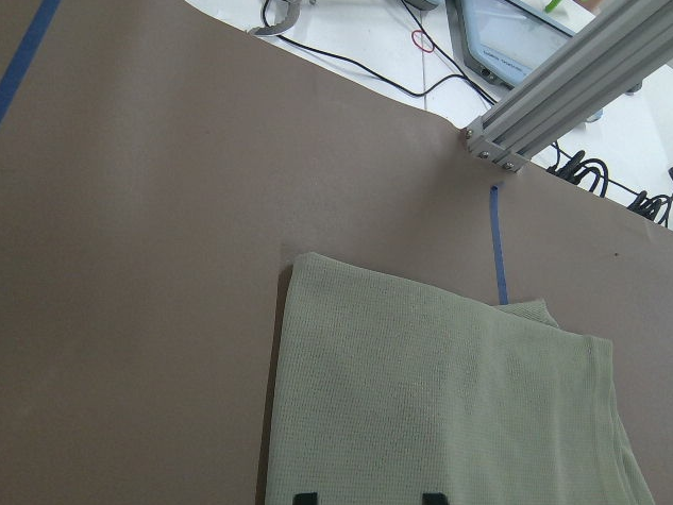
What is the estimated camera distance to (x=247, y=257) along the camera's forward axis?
331mm

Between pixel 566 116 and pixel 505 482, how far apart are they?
1.025 ft

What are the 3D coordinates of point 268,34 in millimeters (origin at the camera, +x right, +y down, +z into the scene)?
(-79, -252, 573)

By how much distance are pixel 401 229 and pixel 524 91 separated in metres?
0.170

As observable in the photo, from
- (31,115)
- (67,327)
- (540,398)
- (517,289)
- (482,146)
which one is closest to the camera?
(67,327)

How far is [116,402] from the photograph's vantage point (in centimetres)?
25.9

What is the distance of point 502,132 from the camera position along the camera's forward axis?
18.29 inches

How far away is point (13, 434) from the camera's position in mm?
233

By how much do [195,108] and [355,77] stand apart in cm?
32.4

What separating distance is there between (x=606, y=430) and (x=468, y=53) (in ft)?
1.870

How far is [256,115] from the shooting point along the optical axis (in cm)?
38.6

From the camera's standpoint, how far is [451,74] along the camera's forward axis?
0.743 m

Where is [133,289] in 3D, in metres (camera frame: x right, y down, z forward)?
(-0.118, 0.022, 0.287)

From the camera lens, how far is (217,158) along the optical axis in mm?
352

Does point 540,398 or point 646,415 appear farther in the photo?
point 646,415

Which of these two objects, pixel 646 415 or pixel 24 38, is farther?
pixel 646 415

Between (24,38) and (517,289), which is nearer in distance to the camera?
(24,38)

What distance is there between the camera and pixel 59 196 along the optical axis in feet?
0.947

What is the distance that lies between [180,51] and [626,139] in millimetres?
878

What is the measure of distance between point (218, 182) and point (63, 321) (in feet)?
0.441

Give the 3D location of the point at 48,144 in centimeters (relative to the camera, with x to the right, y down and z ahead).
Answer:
(-17.4, -6.5, 29.8)

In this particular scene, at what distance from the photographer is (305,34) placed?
0.619 meters

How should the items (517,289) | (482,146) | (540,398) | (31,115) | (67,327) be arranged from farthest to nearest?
(482,146) → (517,289) → (540,398) → (31,115) → (67,327)
